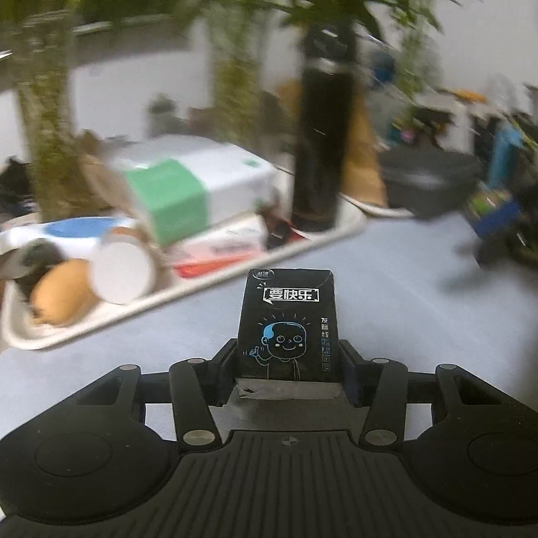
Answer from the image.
Query: If a fog effect that thickens with distance were added to this image, which of the black flask or the black tissue pack would stay more clearly visible?
Result: the black tissue pack
Query: If the camera fired its flash, would the black tissue pack catch more of that light than the black flask?
Result: yes
